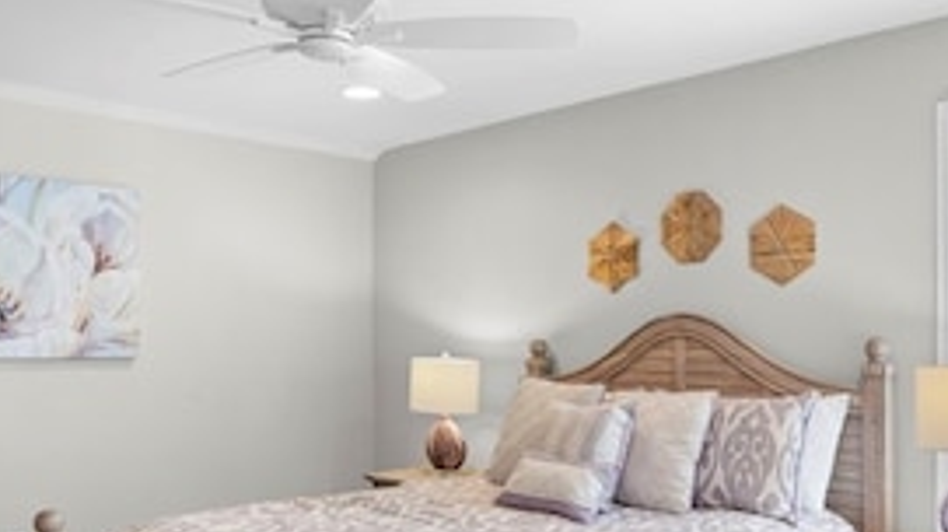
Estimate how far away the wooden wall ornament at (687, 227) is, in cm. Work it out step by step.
Opposite edges: (691, 189), (691, 265)
Physical size ~ 31.6 cm
Apparent size = 265 - 189 = 76 px
Focal length ~ 1000 px
Distance from the camera = focal length * physical size / apparent size = 1000 * 31.6 / 76 = 415.8 cm
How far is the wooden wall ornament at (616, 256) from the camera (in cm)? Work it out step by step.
Opposite edges: (613, 221), (613, 292)
Physical size ~ 32.2 cm
Apparent size = 292 - 221 = 71 px
Distance from the camera = focal length * physical size / apparent size = 1000 * 32.2 / 71 = 453.5 cm
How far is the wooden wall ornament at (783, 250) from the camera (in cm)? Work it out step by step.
Opposite edges: (783, 204), (783, 286)
Physical size ~ 32.2 cm
Apparent size = 286 - 204 = 82 px
Distance from the camera = focal length * physical size / apparent size = 1000 * 32.2 / 82 = 392.7 cm
